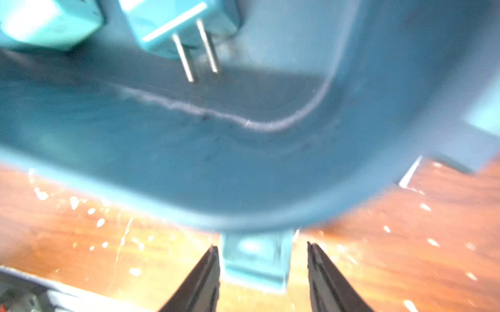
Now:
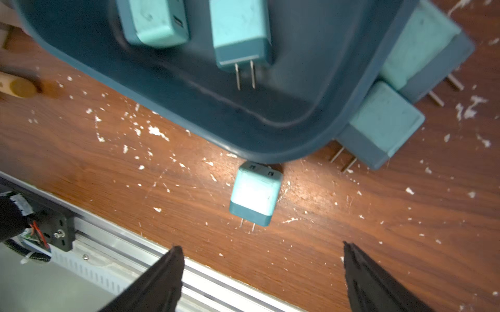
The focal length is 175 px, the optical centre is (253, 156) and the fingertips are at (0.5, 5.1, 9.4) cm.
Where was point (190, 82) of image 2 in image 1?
[125, 90]
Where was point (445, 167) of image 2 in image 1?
out of view
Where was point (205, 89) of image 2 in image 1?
[150, 95]
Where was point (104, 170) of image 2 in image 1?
[59, 233]
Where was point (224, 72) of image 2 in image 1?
[168, 61]
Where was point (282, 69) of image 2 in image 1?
[261, 31]
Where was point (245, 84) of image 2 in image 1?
[204, 72]
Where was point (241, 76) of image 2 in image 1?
[192, 58]
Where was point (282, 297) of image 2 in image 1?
out of view
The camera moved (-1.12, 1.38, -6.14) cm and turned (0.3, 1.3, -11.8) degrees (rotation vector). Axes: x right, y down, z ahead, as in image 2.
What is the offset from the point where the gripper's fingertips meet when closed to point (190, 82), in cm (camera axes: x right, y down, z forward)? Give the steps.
Same point in image 1: (125, 90)
Lens distortion: small
Corrected for the turn = (125, 90) rotated by (-0.3, -1.3, 11.8) degrees = (136, 64)
Parallax in x = 136 - 190 = -54 px
Pixels from centre = 136 - 253 = -117 px
Depth = (focal length * move right - pixels from centre * move ahead) / parallax = (175 * (-1.12) - (-117) * (-6.14)) / (-54) = (-196 - 718.38) / (-54) = -914.38 / (-54) = 16.9 cm
Right of the camera ~ -6.1 cm
Down from the camera ~ -6.7 cm
From the fingertips = (right, down, depth) - fingertips = (-6.1, -6.7, 16.9) - (0.5, 5.1, 9.4) = (-6.6, -11.8, 7.5) cm
Between the fingers? no
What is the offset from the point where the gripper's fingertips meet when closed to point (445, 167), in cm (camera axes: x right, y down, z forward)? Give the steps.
Same point in image 1: out of view, so can't triangulate
Estimated depth ~ 13.9 cm
Right of the camera = (x - centre x) * depth / focal length = (445 - 253) * 13.9 / 175 = 15.3 cm
Down from the camera = (y - centre y) * depth / focal length = (167 - 156) * 13.9 / 175 = 0.9 cm
From the fingertips = (right, down, depth) - fingertips = (15.3, 0.9, 13.9) - (0.5, 5.1, 9.4) = (14.8, -4.2, 4.5) cm
Between the fingers? no
